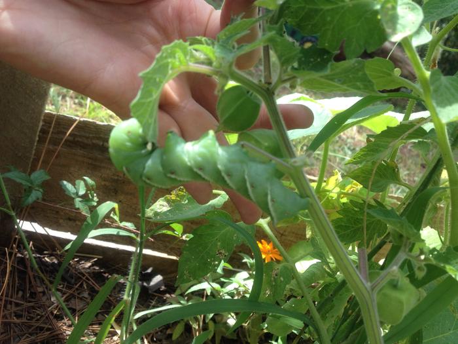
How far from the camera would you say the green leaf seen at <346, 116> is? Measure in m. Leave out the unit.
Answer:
0.372
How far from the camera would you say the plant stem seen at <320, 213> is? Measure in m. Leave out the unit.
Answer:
0.290
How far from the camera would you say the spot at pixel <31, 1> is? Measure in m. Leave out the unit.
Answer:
0.429
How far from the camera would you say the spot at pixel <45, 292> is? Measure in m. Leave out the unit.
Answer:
0.500
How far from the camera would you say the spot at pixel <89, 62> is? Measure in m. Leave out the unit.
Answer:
0.409
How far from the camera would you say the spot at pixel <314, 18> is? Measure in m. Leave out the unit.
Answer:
0.310
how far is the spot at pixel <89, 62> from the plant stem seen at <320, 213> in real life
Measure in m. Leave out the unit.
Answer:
0.173
